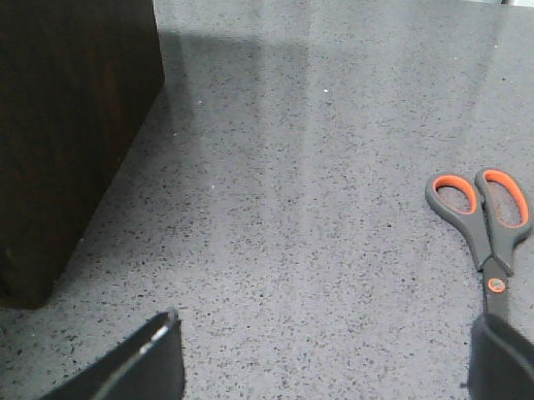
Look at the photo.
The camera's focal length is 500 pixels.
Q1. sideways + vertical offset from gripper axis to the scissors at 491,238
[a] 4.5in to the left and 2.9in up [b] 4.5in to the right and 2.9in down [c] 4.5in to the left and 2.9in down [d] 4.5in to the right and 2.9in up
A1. b

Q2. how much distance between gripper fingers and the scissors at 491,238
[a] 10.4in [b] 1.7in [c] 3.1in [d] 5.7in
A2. a

